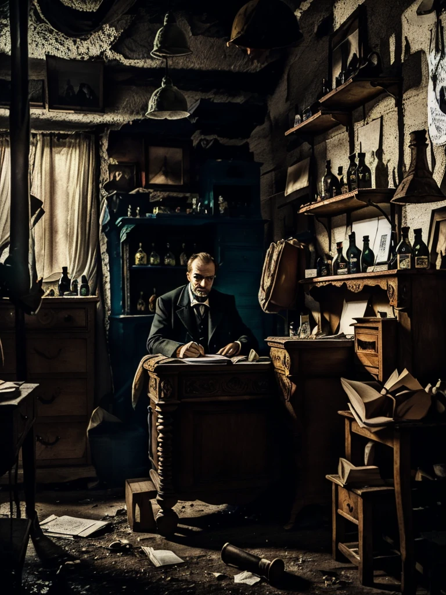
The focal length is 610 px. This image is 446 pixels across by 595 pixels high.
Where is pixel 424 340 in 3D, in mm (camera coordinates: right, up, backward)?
(1124, -238, -3379)

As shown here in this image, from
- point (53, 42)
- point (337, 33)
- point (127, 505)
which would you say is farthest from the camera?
point (53, 42)

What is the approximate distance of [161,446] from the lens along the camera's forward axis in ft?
12.1

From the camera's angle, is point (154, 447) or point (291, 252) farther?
point (291, 252)

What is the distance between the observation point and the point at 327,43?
4.99 m

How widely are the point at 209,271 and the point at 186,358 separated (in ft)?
2.75

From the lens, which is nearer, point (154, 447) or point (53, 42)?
point (154, 447)

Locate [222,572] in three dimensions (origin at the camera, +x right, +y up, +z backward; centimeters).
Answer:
(0, -142, -313)

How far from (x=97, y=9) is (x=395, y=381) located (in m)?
3.08

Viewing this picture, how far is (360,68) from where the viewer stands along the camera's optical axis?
153 inches

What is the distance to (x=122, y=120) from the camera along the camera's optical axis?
610cm

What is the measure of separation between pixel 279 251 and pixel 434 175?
60.9 inches

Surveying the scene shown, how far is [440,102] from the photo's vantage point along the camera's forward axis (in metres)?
3.43

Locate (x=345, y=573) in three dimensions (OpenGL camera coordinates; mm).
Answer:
(621, -1396, -3068)

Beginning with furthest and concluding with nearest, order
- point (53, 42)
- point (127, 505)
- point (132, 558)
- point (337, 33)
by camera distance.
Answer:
point (53, 42) > point (337, 33) > point (127, 505) > point (132, 558)

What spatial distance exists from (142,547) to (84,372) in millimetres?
1978

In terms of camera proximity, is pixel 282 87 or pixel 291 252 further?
pixel 282 87

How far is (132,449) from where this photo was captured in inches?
200

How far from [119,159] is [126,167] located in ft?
0.33

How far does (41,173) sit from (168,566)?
162 inches

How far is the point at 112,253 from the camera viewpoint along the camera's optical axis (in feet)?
19.4

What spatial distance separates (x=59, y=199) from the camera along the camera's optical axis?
19.8 ft

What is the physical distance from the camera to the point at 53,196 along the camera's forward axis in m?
6.02
